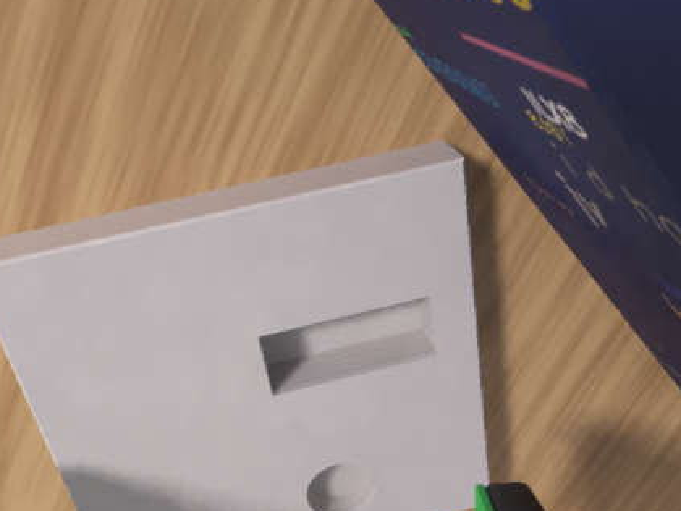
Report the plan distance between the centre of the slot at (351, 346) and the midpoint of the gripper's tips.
31 mm
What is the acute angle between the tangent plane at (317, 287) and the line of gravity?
90°
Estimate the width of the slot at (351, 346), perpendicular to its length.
12 mm
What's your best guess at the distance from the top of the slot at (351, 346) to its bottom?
9 mm
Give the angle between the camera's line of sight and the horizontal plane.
62°
